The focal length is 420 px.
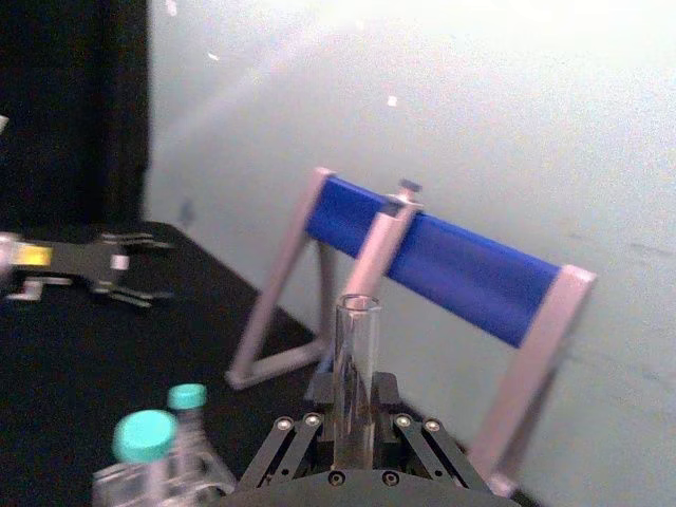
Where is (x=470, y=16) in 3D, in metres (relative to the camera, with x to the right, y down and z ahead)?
(0.143, -0.252, 0.437)

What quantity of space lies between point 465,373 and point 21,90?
3.217ft

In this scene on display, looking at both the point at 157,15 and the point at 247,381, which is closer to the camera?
the point at 247,381

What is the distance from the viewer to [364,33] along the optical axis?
0.535 metres

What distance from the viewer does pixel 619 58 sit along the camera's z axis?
1.160 feet

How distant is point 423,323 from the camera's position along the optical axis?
1.722 feet

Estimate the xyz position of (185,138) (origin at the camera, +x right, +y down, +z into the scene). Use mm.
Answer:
(-322, -247, 890)

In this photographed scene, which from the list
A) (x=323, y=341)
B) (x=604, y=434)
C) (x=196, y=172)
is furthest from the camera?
(x=196, y=172)

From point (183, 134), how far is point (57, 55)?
0.295 metres

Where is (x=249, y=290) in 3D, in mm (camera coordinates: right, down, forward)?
(-155, 67, 752)

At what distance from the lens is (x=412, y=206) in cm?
37.3

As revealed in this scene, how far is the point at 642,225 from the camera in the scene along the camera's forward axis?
0.357 m

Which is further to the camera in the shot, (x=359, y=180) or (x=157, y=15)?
(x=157, y=15)

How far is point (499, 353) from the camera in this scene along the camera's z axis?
0.460 m

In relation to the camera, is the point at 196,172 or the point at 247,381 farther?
the point at 196,172

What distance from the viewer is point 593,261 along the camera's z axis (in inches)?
15.22

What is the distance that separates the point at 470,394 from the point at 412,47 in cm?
41.8

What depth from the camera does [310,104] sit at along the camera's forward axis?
0.621 m

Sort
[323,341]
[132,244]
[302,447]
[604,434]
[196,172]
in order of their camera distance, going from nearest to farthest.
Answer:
[302,447] → [604,434] → [132,244] → [323,341] → [196,172]

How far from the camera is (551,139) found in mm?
399

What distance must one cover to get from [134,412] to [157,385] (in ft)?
0.159

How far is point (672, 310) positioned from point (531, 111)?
21.8 centimetres

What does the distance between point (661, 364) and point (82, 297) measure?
2.361 ft
